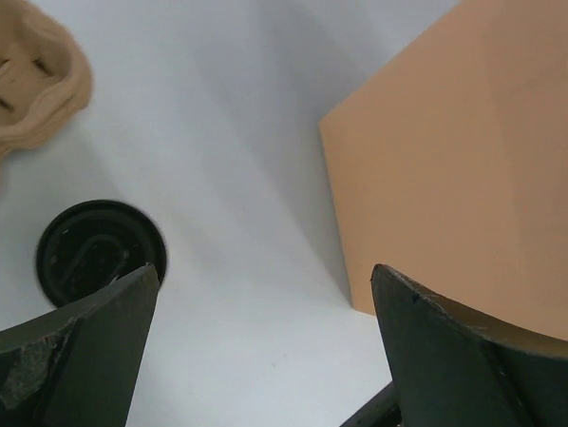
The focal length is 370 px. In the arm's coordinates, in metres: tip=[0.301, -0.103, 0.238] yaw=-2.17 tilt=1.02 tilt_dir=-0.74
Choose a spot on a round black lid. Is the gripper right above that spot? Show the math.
Round black lid: at (100, 240)
Going straight down, the gripper lands at: (216, 276)
Offset right in the picture ≈ -0.089 m
Offset up in the picture ≈ 0.025 m
Picture right, in the arm's axes = (cos(yaw), sin(yaw)) = (cos(-2.17), sin(-2.17)) = (-0.564, -0.826)
Picture up, in the arm's axes = (-sin(yaw), cos(yaw)) = (0.826, -0.564)
Move = offset right × picture right + offset up × picture up = -0.089 × (-0.564, -0.826) + 0.025 × (0.826, -0.564) = (0.071, 0.059) m
Target = tip + move = (0.301, -0.103) + (0.071, 0.059) = (0.372, -0.044) m
Distance to move = √(0.071² + 0.059²) = 0.092 m
Lined up (within 0.02 m)? 0.092 ≥ 0.02, so no
